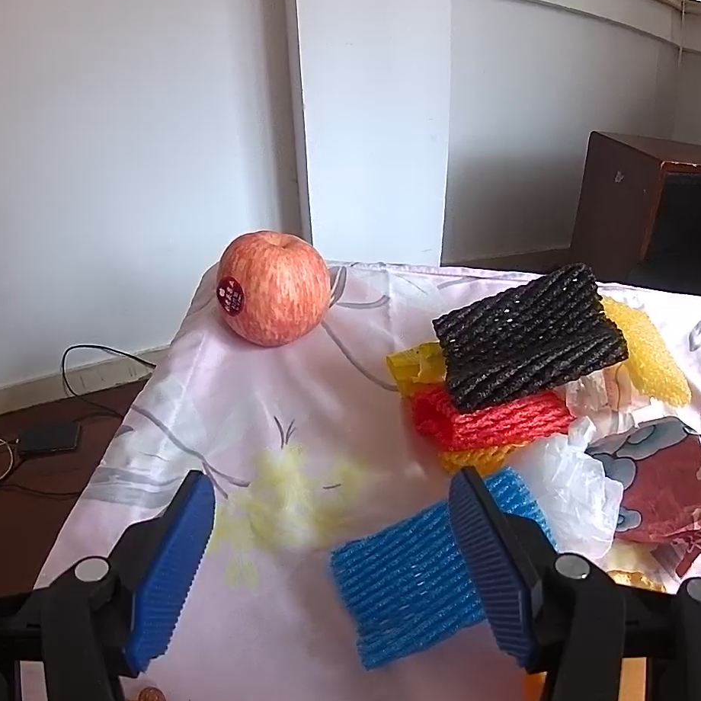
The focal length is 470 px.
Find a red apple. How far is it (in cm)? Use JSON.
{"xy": [274, 288], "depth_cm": 30.1}
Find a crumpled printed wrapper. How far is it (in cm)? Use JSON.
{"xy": [680, 490], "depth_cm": 17.5}
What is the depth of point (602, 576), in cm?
7.0
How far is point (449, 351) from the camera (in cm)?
25.0
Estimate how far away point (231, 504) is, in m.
0.236
